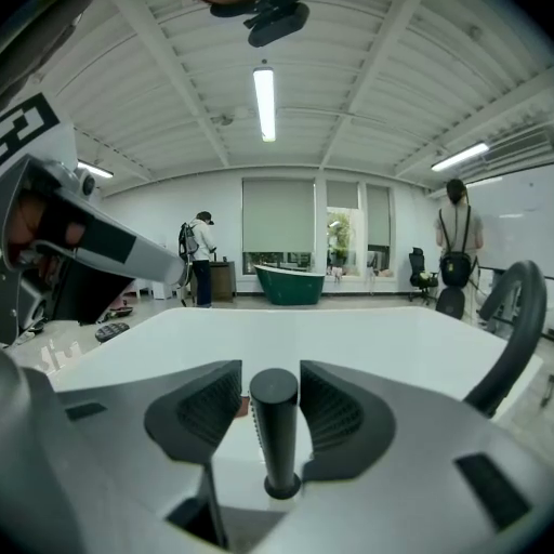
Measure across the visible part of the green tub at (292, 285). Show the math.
Physical span ≈ 105.8 cm
Edge pixels: (261, 283), (322, 292)
Span in the image = √((322 − 261)² + (292 − 283)²) = 62 px
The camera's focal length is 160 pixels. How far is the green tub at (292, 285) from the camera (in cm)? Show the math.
Depth = focal length × physical span / span in the image = 160 × 105.8 / 62 = 273.0 cm
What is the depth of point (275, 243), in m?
3.36
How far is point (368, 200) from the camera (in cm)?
309.2
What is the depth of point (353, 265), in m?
3.37
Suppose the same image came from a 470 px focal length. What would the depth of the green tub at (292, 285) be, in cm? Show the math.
Depth = focal length × physical span / span in the image = 470 × 105.8 / 62 = 802.0 cm
